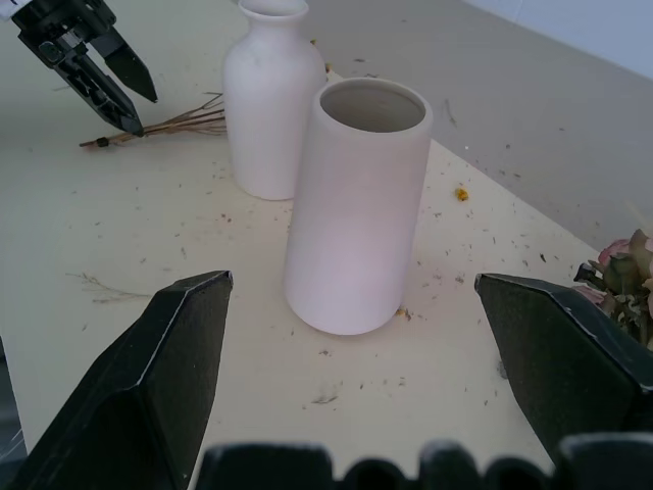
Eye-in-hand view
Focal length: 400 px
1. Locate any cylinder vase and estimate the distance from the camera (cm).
(354, 204), 20cm
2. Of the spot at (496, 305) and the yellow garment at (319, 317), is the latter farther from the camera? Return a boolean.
no yellow garment in view
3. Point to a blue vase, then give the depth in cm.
not in the image
